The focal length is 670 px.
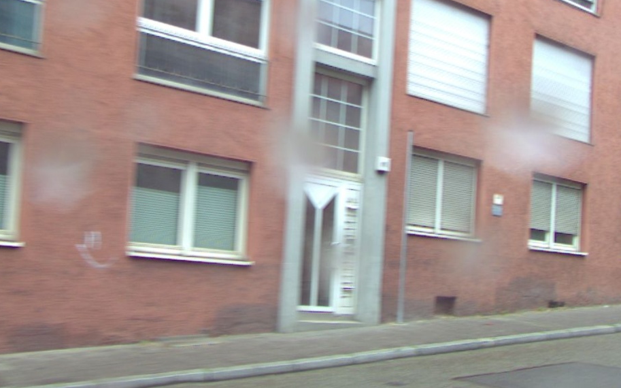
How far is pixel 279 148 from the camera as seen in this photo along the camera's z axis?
1054cm

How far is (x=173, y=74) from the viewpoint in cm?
949

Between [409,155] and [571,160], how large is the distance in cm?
476

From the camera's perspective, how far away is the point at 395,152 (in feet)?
40.0

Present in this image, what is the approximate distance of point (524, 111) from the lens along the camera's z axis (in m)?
14.6

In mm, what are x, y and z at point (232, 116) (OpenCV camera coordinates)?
(-1165, -1106, 9967)

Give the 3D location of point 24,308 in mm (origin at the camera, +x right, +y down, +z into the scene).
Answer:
(-3547, 1357, 7827)

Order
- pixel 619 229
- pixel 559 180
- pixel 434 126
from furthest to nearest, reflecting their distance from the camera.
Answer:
pixel 619 229, pixel 559 180, pixel 434 126

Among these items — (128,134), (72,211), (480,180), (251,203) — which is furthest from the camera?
(480,180)

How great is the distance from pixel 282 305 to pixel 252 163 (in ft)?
7.03

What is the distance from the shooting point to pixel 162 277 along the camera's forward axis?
908cm

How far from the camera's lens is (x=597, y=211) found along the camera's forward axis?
1623 cm

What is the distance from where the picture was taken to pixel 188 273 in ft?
30.8

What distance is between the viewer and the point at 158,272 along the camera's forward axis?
904cm

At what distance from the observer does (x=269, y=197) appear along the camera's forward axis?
1031 centimetres

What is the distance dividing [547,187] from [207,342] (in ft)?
30.3

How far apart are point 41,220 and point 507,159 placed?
9591mm

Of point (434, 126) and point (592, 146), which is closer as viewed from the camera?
point (434, 126)

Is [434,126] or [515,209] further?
[515,209]

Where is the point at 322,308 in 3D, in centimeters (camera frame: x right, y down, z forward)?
(17, 180, 1108)

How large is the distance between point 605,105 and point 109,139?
12.2m

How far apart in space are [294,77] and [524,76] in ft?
20.2

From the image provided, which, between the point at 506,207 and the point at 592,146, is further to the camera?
the point at 592,146
